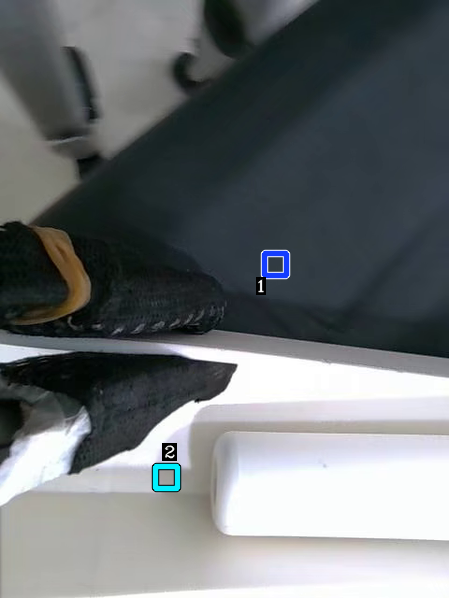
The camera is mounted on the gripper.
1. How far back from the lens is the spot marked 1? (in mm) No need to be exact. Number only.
112
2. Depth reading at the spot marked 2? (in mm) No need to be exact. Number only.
121
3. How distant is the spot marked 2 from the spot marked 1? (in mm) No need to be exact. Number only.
76
